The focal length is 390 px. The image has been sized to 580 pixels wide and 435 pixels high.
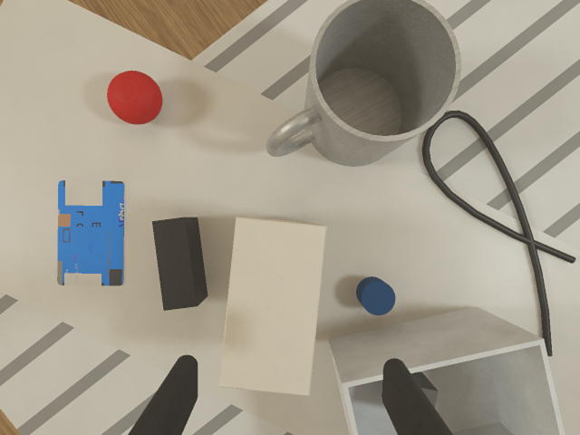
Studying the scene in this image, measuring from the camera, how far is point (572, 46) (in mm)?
318

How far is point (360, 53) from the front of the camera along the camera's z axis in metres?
0.285

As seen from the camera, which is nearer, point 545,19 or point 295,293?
point 295,293

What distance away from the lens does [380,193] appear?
1.045 ft

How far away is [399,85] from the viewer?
30.2 cm

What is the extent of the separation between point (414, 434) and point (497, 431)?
25.1cm

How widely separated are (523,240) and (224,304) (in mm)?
248

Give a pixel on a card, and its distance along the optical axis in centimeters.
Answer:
(91,233), 31.8 centimeters

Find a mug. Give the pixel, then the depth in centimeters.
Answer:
[373,82], 31.4 centimeters

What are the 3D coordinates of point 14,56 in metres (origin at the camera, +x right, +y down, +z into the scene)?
(-0.226, -0.132, 0.319)

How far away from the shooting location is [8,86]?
319mm

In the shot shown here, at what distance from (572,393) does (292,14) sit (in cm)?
38.7

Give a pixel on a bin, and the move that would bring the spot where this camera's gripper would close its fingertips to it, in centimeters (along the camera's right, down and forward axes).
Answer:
[464,387], offset (14.2, 7.4, 16.3)

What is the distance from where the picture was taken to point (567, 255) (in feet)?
1.027

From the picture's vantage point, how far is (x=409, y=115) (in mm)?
293

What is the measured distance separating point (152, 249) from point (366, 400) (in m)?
0.214

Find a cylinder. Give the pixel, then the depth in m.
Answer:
(375, 295), 0.295 m

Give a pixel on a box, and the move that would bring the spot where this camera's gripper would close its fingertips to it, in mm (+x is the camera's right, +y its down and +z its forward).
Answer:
(273, 305), offset (-10, -15, 66)

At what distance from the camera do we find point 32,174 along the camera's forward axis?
0.319 m

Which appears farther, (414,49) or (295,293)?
(414,49)

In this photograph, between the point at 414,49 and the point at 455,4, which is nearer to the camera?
the point at 414,49

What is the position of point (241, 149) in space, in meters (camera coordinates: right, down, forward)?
(-0.040, -0.056, 0.319)

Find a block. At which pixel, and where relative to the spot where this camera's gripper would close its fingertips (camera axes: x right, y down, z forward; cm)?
(179, 262), offset (-8.0, -3.2, 12.9)
